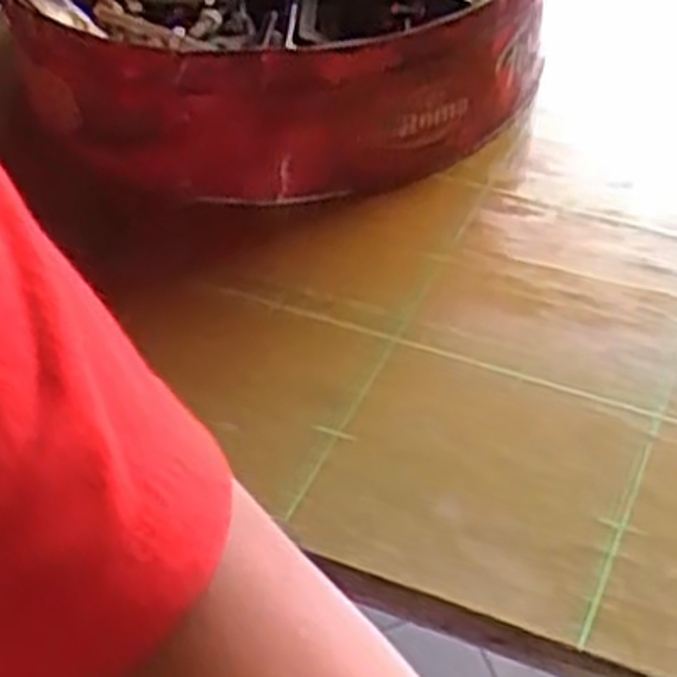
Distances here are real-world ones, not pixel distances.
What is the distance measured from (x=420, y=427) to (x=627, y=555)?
8.4 centimetres

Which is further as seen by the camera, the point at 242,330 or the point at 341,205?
the point at 341,205

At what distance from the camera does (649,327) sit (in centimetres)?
43.4

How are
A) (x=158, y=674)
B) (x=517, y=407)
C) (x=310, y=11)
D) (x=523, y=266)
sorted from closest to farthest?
(x=158, y=674)
(x=517, y=407)
(x=523, y=266)
(x=310, y=11)

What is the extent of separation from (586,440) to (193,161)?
209 millimetres

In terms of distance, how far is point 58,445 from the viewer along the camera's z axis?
22.6 cm

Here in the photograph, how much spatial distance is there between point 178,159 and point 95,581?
290mm

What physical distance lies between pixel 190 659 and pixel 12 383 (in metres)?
0.06

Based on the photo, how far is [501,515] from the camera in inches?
14.91

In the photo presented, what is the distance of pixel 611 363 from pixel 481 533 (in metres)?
0.09

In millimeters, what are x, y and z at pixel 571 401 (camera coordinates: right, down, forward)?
(84, 23, 413)

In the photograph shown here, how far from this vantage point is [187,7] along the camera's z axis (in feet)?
1.72

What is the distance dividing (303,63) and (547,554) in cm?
21.0

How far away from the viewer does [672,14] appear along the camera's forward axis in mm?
704

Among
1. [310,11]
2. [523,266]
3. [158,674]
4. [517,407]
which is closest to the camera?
[158,674]

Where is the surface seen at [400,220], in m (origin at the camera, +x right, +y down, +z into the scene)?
(0.026, -0.050, 0.485)

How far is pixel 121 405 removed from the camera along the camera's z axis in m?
0.24

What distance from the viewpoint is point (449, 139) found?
0.49 metres

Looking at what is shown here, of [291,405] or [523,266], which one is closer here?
[291,405]

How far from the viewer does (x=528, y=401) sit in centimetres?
41.5

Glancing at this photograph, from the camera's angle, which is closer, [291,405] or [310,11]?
[291,405]

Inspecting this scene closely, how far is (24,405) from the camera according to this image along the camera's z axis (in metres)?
0.23

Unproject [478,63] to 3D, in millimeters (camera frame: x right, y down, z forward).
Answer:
(59, -116, 477)
